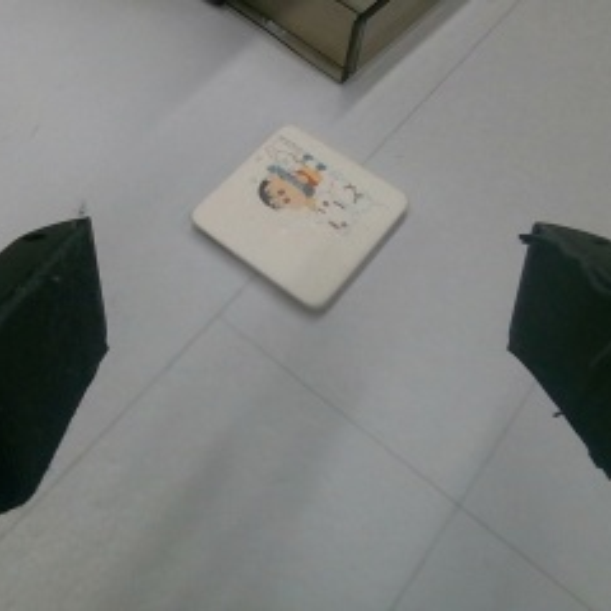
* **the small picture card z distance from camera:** 19.3 cm
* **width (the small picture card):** 5.6 cm
